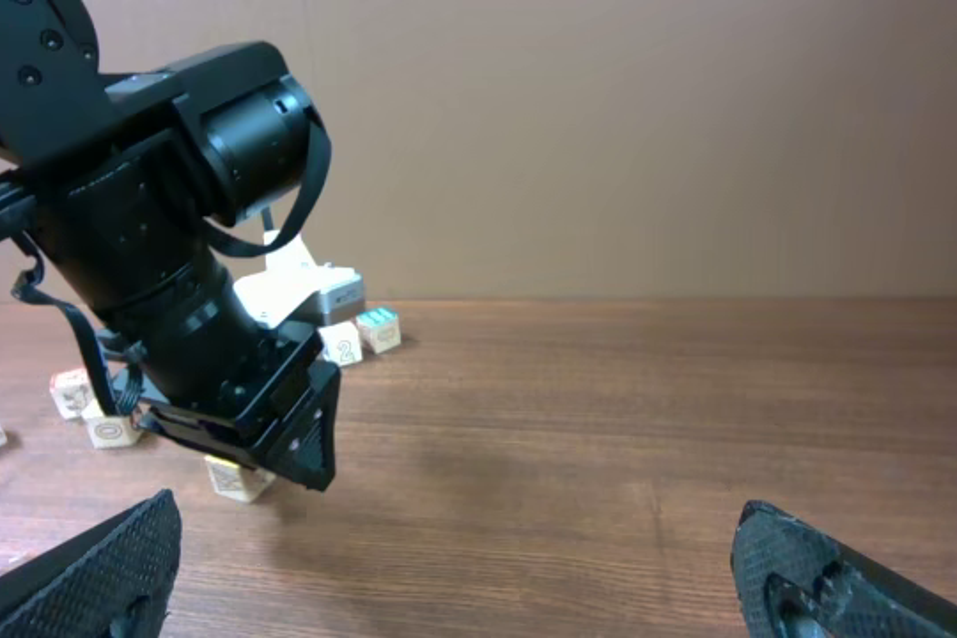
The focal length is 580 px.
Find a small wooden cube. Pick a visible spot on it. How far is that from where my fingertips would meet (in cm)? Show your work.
Where the fingertips would meet: at (456, 528), depth ≈ 9.5 cm
Small wooden cube: at (114, 433), depth ≈ 42.4 cm
Forward = object depth − fingertip depth = 42.4 − 9.5 = 32.9 cm
Right of the fingertips ≈ -25.5 cm
Down from the fingertips ≈ 5.2 cm
Distance = √(forward² + right² + down²) = √(32.9² + (-25.5)² + 5.2²) = 41.9 cm
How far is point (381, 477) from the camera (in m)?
0.383
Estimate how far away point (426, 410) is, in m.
0.452
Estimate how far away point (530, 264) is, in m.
0.627
